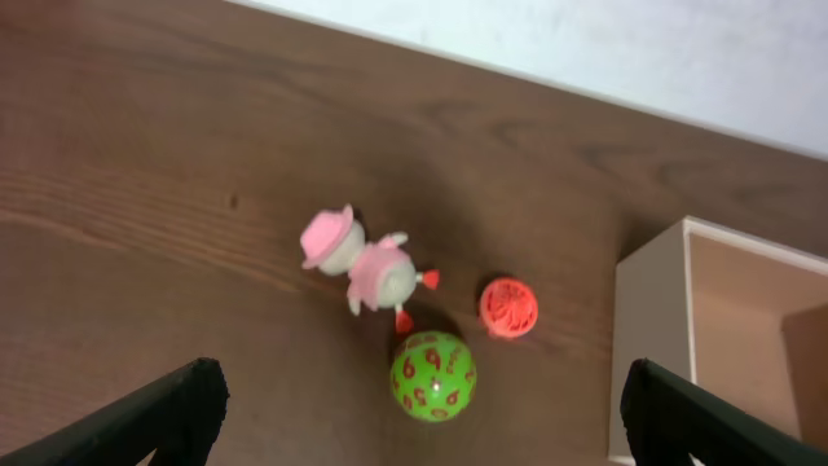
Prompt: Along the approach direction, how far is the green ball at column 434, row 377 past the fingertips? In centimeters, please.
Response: 15.1 cm ahead.

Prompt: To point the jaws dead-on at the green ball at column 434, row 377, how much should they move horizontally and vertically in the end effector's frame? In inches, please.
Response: The alignment correction needed for the green ball at column 434, row 377 in the tool frame is 0.5 in right and 5.9 in down.

